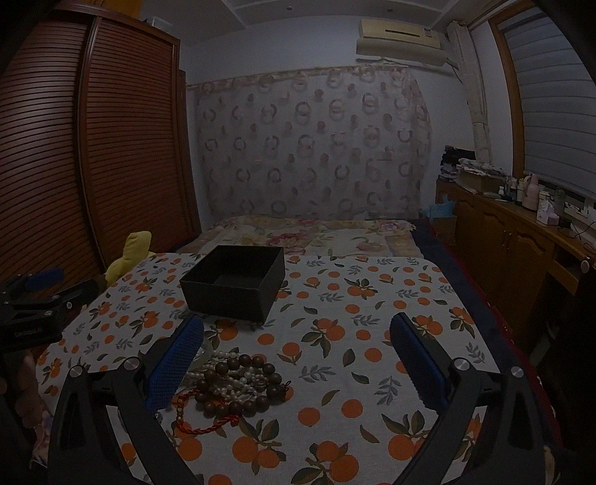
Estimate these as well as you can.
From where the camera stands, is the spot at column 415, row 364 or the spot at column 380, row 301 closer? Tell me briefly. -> Should be the spot at column 415, row 364.
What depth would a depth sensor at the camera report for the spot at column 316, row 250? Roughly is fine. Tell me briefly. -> Roughly 117 centimetres from the viewpoint.
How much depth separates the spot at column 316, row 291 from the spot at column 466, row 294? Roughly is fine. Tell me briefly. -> by 33 centimetres
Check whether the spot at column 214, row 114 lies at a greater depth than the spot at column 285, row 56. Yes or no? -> yes
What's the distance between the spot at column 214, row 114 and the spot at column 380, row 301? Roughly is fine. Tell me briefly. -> roughly 238 centimetres
